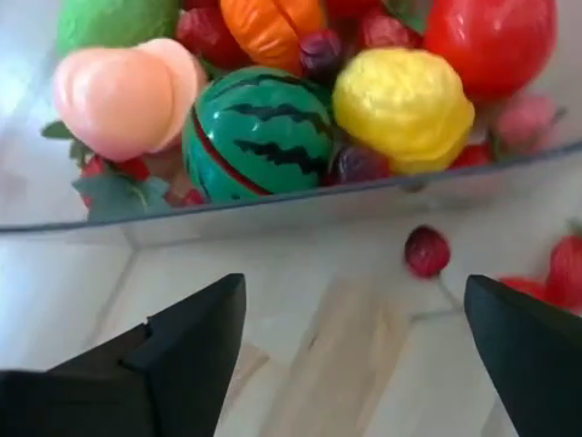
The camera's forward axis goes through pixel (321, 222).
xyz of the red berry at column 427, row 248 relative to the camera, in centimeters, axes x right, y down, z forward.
4.6, 1.1, 17.1
